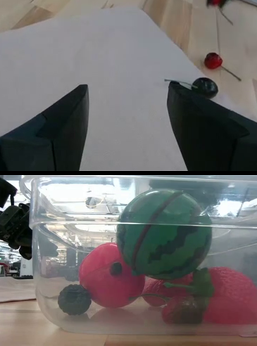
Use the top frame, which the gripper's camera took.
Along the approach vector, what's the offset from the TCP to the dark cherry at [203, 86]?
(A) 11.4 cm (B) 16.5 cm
(A)
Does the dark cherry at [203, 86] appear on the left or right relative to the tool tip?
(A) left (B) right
(B)
